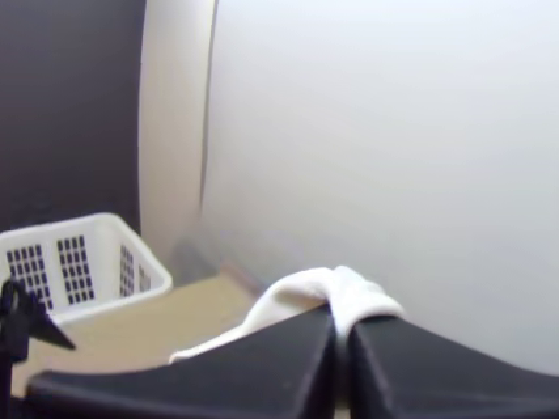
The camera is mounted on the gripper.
Q: How far away does the spot at 142,33 sit from the point where this was shot? Tell me briefly.
A: 155.2cm or so.
Q: I need the actual distance from the spot at 104,274 to the spot at 178,216, not the on-screen one. Tell me briefly.
A: 36.9cm
Q: Compare the spot at 13,180 with the spot at 397,219: which one is closer to the camera? Answer in a sentence.
A: The nearer one is the spot at 397,219.
Q: Please compare the spot at 178,216 and the spot at 104,274 and say which is nearer to the camera. Answer in a sentence.
A: The spot at 104,274 sits closer.
Q: How far away does the spot at 109,267 sit from the point where this was shot? Tell me briefly.
A: 117.1cm.
